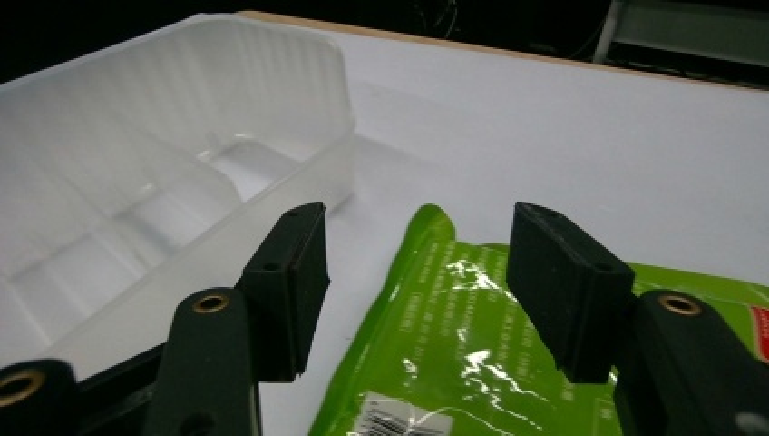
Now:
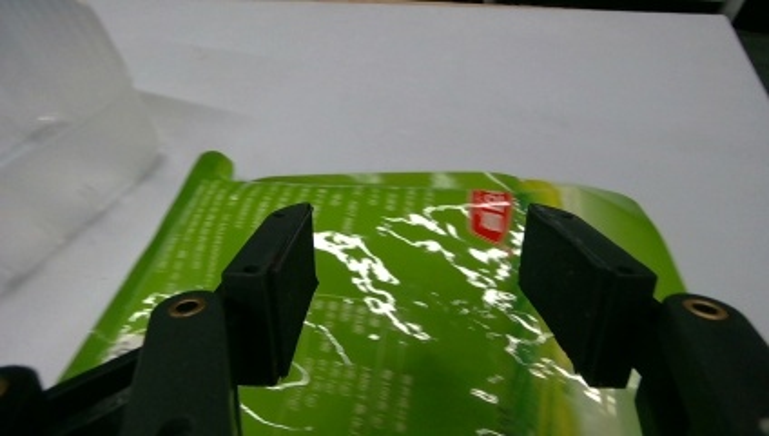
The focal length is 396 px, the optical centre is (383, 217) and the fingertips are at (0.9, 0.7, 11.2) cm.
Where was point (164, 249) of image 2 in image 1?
[404, 307]
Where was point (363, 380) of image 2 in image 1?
out of view
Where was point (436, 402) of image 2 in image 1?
out of view
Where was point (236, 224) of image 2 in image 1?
[489, 296]
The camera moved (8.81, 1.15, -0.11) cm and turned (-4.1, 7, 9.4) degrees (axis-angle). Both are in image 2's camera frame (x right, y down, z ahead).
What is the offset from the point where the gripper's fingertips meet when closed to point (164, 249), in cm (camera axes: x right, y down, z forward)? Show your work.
In image 1: (404, 307)
Lens distortion: small
Without the rotation = (404, 307) rotated by (4.1, -7, -9.4) degrees = (368, 277)
Disparity in x = 368 − 164 = 204 px
Pixels from centre = 368 − 383 = -15 px
Depth = (focal length × move right − pixels from centre × move ahead) ÷ disparity = (396 × 8.81 − (-15) × (-0.11)) ÷ 204 = (3488.76 − 1.65) ÷ 204 = 3487.11 ÷ 204 = 17.1 cm
Right of the camera = (x − centre x) × depth ÷ focal length = (164 − 383) × 17.1 ÷ 396 = -9.5 cm
Down from the camera = (y − centre y) × depth ÷ focal length = (249 − 217) × 17.1 ÷ 396 = 1.4 cm
Offset = (right, down, depth) − fingertips = (-9.5, 1.4, 17.1) − (0.9, 0.7, 11.2) = (-10.4, 0.7, 5.9) cm
Would the fingertips close on that exact spot? no
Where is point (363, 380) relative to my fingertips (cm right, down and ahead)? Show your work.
In image 1: out of view, so can't triangulate
Depth by eye ≈ 13.2 cm
Right of the camera = (x − centre x) × depth ÷ focal length = (363 − 383) × 13.2 ÷ 396 = -0.7 cm
Down from the camera = (y − centre y) × depth ÷ focal length = (380 − 217) × 13.2 ÷ 396 = 5.4 cm
Offset = (right, down, depth) − fingertips = (-0.7, 5.4, 13.2) − (0.9, 0.7, 11.2) = (-1.6, 4.7, 2.0) cm
Would the fingertips close on that exact spot? no
